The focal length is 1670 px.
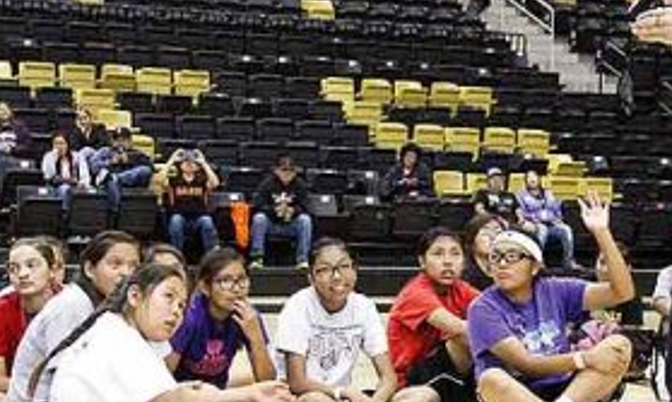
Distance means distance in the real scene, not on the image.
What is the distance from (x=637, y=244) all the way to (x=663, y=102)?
368 cm

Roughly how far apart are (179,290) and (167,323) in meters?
0.10

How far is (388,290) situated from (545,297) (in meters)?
7.90

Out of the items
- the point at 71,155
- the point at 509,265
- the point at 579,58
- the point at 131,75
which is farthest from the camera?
the point at 579,58

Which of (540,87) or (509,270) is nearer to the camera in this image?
(509,270)

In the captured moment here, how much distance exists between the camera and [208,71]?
16819mm

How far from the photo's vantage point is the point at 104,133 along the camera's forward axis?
13877mm

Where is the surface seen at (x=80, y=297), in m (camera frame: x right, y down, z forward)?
(-0.82, 0.31, 5.47)

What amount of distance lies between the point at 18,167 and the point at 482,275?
6555 millimetres

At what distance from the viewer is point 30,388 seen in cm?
539

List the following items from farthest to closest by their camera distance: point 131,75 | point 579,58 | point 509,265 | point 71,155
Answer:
1. point 579,58
2. point 131,75
3. point 71,155
4. point 509,265

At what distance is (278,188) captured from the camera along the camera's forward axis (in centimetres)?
1381

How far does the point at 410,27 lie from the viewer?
19.2 meters

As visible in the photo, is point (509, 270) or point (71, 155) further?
point (71, 155)

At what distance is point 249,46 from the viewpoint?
57.9ft

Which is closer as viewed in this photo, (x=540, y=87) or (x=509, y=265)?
(x=509, y=265)

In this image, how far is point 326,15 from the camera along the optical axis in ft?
62.6

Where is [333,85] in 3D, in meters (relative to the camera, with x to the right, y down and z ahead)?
(-0.02, -1.18, 17.03)

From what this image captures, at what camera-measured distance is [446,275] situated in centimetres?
663

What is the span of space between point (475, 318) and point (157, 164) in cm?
851

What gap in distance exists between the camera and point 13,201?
1340 centimetres

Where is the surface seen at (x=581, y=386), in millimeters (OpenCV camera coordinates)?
(882, 668, 5978)

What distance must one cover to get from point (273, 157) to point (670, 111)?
5493mm
